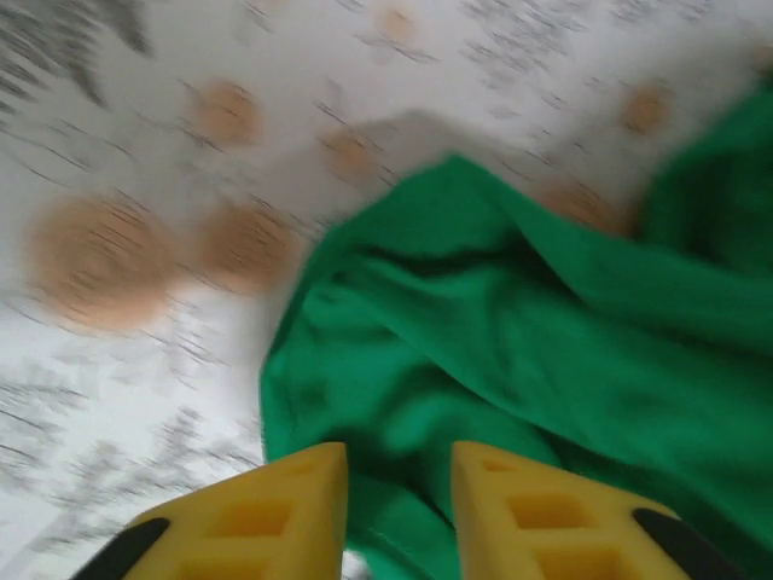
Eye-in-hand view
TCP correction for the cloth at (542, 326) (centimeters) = 4.2 to the right; 0.3 up
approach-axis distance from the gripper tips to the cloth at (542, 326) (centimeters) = 4.9
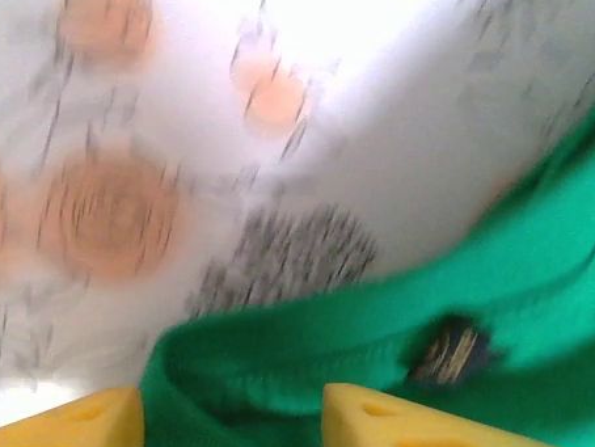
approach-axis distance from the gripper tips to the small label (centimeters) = 2.4
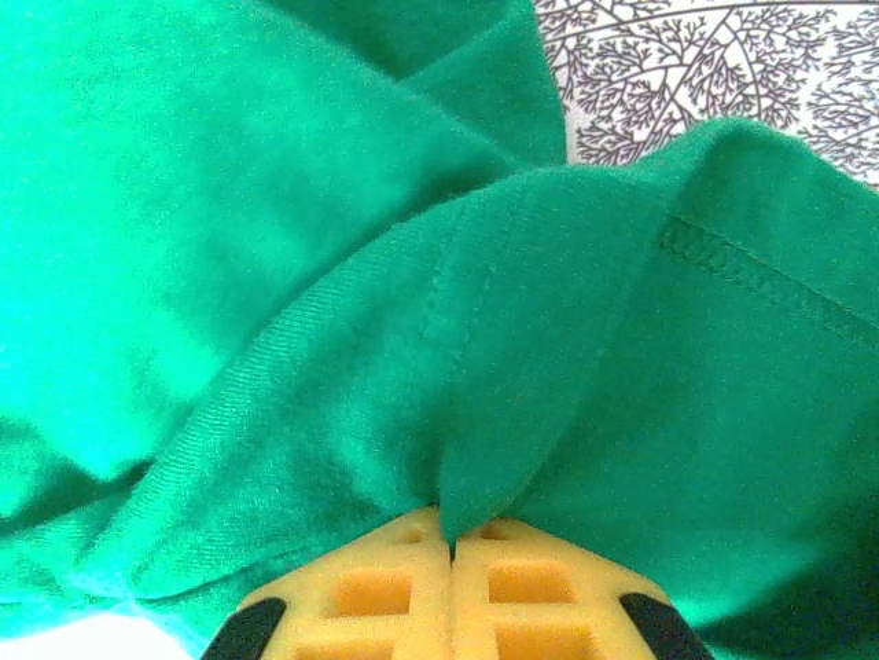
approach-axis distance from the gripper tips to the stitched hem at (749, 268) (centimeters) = 2.4
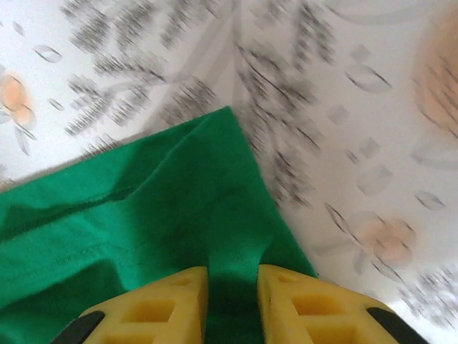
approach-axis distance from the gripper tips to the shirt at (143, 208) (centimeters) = 1.0
